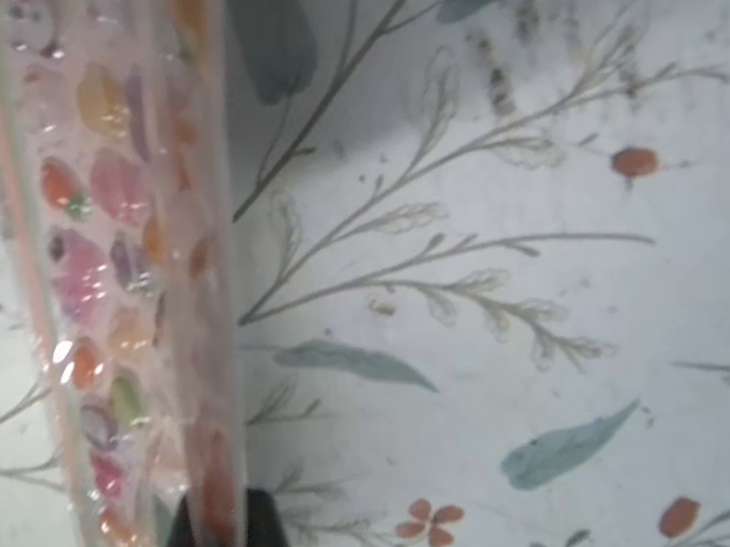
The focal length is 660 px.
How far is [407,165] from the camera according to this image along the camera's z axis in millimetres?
128

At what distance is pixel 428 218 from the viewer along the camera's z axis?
13.4 centimetres

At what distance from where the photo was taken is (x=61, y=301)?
0.441ft

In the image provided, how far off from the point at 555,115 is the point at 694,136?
0.025m

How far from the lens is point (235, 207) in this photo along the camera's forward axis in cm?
12.8

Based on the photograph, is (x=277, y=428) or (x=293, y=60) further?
(x=277, y=428)

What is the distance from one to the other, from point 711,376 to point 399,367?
0.063 metres

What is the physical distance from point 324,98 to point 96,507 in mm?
111

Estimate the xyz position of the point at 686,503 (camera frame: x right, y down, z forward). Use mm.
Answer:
(69, 45, 175)

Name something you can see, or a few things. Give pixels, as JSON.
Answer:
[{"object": "pink sheet", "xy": [107, 145]}]

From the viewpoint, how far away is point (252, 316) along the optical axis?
142mm

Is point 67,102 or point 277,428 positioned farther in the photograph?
point 277,428

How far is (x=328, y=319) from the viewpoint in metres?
0.143

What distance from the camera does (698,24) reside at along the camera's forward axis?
4.73 inches

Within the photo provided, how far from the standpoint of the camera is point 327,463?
163 mm

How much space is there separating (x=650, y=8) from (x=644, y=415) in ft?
0.269

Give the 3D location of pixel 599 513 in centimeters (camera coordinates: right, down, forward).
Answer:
(5.0, 4.9, 17.6)

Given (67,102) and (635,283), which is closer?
(67,102)
